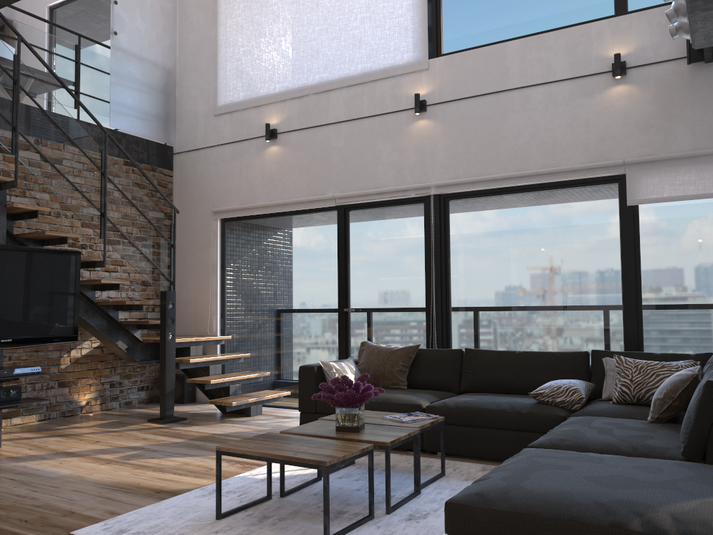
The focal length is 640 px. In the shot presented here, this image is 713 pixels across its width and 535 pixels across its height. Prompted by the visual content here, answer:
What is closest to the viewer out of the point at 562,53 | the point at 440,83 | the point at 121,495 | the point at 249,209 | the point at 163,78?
the point at 121,495

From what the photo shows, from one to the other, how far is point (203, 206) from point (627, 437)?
5.35 meters

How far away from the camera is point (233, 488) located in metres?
3.57

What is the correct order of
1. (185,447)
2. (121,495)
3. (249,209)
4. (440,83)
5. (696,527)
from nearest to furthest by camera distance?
(696,527) < (121,495) < (185,447) < (440,83) < (249,209)

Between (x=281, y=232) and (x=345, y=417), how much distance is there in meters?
3.59

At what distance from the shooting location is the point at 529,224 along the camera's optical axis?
5400mm

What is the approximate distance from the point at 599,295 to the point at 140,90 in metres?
5.22

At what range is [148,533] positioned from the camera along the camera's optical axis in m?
2.86

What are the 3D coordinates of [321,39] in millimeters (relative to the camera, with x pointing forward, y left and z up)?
(6486, 357, 2320)

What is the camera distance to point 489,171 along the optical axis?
18.1 feet

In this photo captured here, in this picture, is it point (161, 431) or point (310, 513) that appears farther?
point (161, 431)

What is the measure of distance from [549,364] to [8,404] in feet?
13.0

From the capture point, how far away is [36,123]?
16.3ft

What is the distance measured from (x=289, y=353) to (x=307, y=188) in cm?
170

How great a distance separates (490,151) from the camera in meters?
5.52

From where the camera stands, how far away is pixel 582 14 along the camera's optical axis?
5.26 m

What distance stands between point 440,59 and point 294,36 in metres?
1.73

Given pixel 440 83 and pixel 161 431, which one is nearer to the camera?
pixel 161 431

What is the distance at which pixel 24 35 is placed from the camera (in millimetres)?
6051

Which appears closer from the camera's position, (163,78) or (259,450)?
(259,450)

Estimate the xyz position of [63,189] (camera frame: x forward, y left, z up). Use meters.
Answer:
(5.14, 2.37, 0.63)

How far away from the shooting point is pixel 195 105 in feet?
24.1

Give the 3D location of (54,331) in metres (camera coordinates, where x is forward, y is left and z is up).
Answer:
(5.04, 2.40, -0.51)
